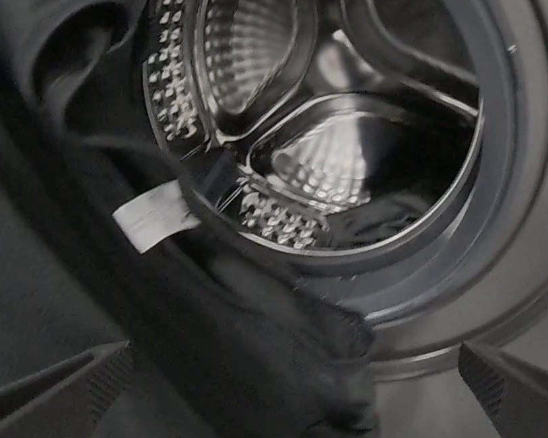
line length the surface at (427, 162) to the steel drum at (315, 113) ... 179 mm
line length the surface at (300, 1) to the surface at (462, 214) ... 363 mm
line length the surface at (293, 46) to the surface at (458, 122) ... 247 mm
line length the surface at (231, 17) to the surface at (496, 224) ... 472 mm
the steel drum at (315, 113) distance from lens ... 496 mm
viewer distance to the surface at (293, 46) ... 440 mm
